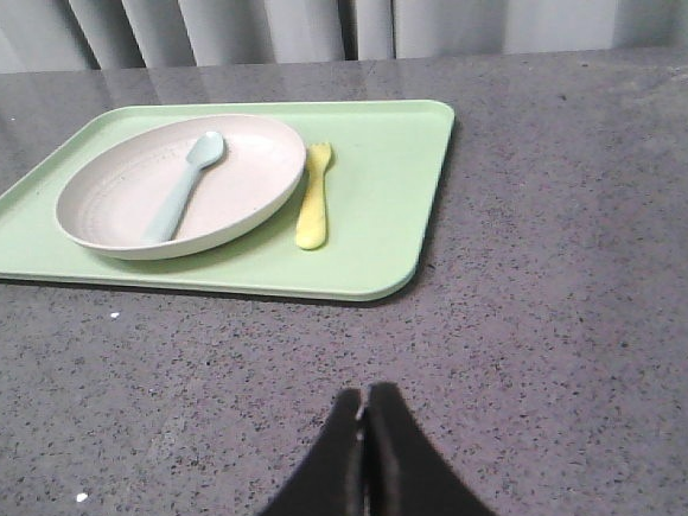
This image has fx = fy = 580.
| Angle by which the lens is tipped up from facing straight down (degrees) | 51 |
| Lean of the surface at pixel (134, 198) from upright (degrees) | 87 |
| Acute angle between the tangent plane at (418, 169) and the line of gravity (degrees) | 89 |
